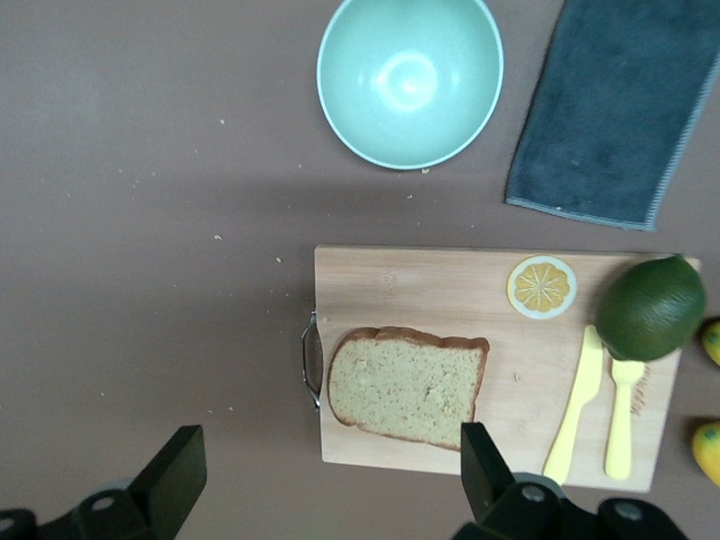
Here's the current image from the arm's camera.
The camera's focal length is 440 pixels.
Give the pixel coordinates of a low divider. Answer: There isn't a low divider in this view.
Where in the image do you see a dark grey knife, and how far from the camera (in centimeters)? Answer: This image doesn't seem to have a dark grey knife in it.
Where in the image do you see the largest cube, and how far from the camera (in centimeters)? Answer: This photo doesn't show any largest cube.
